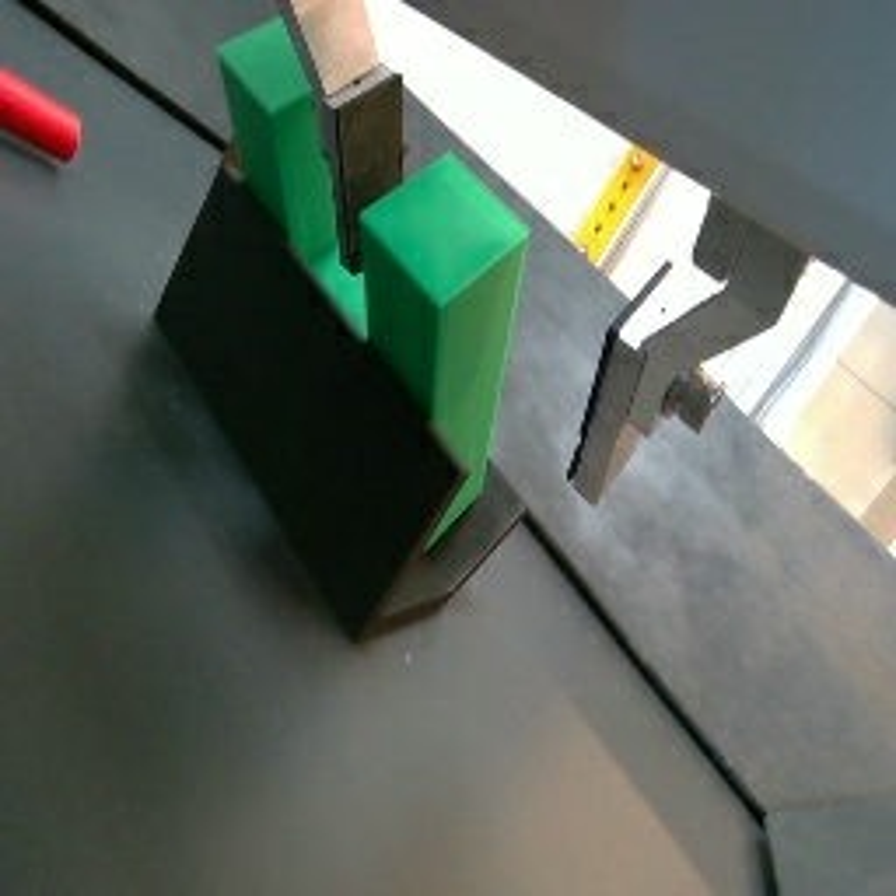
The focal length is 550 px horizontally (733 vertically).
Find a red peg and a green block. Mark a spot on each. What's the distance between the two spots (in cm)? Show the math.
Red peg: pixel (29, 113), depth ≈ 19.9 cm
Green block: pixel (442, 257), depth ≈ 12.9 cm
Offset across the image ≈ 16.2 cm
Depth offset = 19.9 - 12.9 = 7.0 cm
Straight-line distance = sqrt(offset across the image^2 + depth offset^2) = sqrt(16.2^2 + 7.0^2) = 17.6 cm
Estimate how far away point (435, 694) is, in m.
0.164
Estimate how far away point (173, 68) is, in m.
0.431
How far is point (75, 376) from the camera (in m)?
0.143
